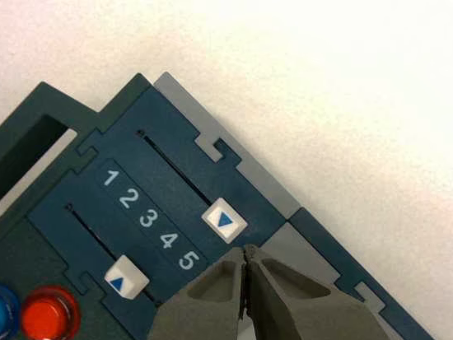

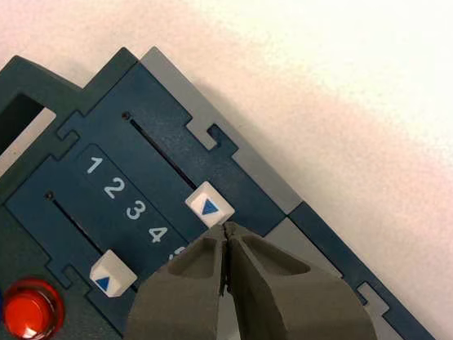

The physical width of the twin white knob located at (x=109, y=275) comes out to 0.7 inches.
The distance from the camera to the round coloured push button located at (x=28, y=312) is 6.5 inches.
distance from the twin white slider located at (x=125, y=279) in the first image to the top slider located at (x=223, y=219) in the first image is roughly 2.2 inches
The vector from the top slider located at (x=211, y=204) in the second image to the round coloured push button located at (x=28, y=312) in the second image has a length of 4.1 inches.
